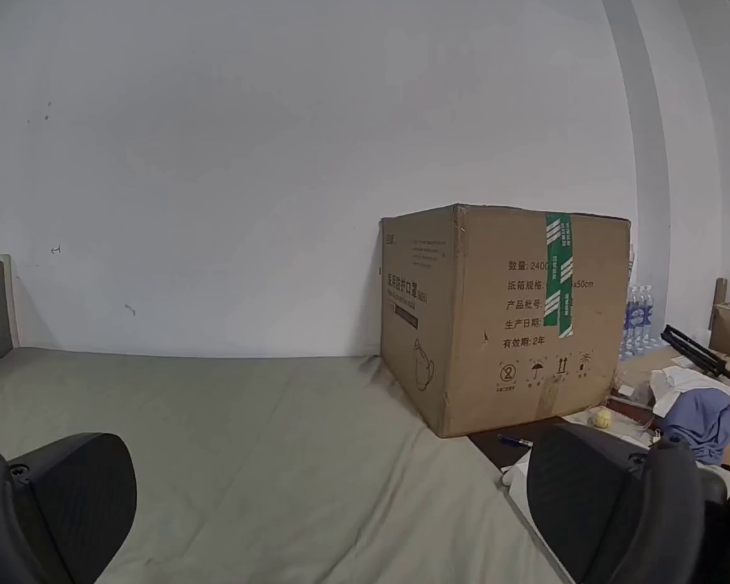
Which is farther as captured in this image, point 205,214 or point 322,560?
point 205,214

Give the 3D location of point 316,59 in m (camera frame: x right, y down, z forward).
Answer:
(-0.163, -0.860, 1.127)

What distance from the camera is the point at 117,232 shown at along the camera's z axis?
106.9cm

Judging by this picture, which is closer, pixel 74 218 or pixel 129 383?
pixel 129 383

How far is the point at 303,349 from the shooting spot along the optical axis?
4.185 ft

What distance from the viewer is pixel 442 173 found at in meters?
1.287

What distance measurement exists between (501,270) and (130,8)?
1664mm

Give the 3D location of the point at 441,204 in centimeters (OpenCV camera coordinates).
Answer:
(29.1, -32.5, 130.5)

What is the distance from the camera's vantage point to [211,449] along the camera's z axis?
2.061 ft

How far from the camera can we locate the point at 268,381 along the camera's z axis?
1.007 m

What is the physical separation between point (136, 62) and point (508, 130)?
1.528 m

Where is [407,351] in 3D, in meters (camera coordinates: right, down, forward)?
(0.121, 0.167, 0.988)

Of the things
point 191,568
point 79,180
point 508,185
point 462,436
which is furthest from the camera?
point 508,185

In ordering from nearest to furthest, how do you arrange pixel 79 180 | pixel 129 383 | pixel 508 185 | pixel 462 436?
pixel 462 436
pixel 129 383
pixel 79 180
pixel 508 185

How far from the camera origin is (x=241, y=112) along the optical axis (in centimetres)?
110.6

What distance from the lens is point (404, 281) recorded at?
40.44 inches

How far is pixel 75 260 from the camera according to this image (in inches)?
41.00

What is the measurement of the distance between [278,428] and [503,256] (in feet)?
1.996

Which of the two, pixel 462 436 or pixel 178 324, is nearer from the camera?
pixel 462 436

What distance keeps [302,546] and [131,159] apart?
129.0cm

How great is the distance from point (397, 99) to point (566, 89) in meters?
0.884

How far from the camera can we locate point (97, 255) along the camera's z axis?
1.062 metres

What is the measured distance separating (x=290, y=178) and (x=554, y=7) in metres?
1.631
